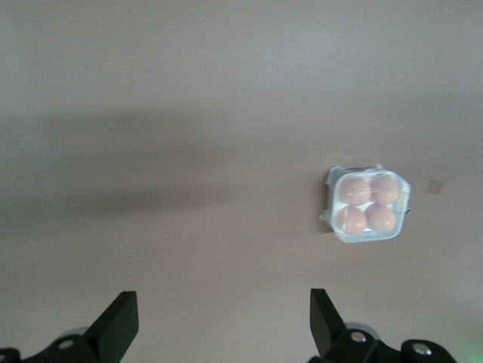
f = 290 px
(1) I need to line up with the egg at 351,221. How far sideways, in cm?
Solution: Right: 16.6 cm.
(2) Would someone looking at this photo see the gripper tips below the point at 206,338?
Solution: No.
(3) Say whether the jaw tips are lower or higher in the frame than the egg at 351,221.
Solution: Lower.
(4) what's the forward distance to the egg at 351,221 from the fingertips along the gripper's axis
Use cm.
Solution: Approx. 26.1 cm.
